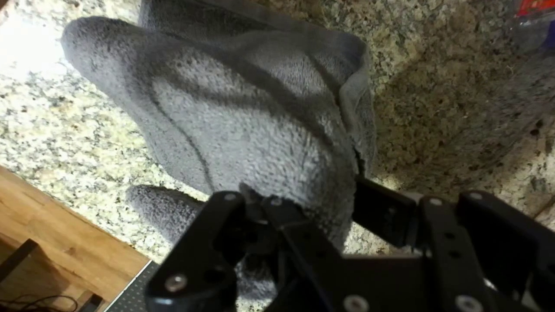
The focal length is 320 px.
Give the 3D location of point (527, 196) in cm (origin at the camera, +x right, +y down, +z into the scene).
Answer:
(26.9, 4.3, 34.5)

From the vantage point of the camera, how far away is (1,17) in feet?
1.00

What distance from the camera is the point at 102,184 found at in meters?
0.36

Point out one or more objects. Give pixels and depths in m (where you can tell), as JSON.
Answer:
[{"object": "red-and-blue scrap", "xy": [537, 7]}, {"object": "gray towel", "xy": [256, 121], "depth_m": 0.140}, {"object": "table", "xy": [65, 113], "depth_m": 0.336}]

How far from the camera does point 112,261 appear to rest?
1.32 m

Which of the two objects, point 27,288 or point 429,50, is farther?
point 27,288

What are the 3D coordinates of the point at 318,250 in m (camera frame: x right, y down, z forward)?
(0.011, 0.027, 0.090)

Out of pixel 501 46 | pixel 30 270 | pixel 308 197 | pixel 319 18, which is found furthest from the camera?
pixel 30 270

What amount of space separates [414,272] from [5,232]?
5.113 ft

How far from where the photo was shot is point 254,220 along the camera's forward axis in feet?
0.37

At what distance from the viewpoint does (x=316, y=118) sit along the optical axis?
0.482 feet

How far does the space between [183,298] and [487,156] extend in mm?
407

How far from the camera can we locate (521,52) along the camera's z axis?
1.426 ft

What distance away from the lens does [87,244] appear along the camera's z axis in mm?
1275

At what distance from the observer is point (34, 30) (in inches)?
12.31

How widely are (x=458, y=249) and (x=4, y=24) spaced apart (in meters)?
0.41

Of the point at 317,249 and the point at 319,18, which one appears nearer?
the point at 317,249

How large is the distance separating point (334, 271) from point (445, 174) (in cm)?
38.6
